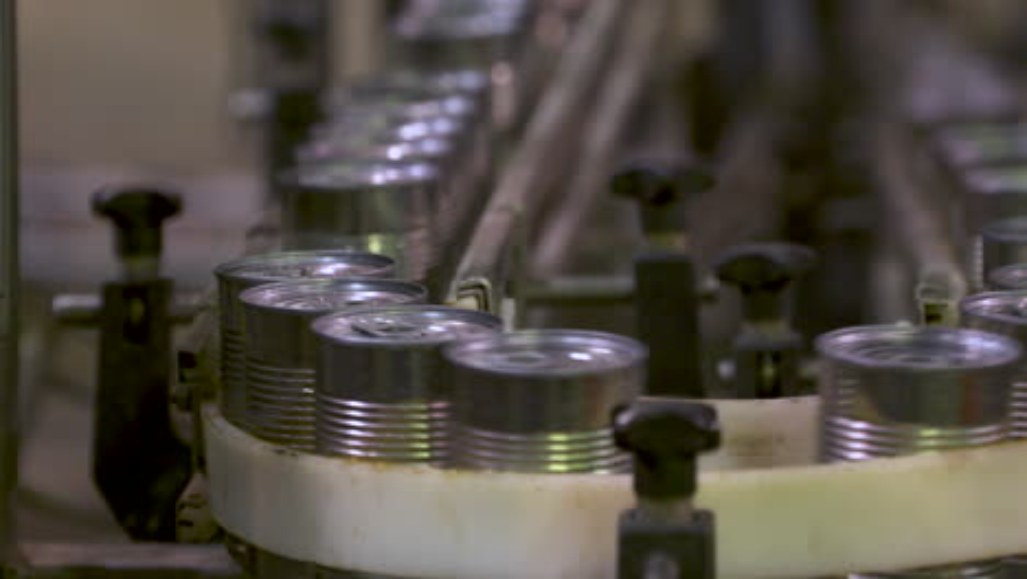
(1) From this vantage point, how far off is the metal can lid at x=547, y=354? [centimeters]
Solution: 107.0 centimeters
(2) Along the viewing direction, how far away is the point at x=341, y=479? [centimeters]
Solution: 105.1 centimeters
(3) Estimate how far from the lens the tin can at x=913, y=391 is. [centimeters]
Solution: 102.6 centimeters
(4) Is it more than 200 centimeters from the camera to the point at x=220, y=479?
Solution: no
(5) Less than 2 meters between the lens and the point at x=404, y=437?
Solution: yes
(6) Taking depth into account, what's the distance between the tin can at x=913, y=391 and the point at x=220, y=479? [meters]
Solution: 0.288 meters
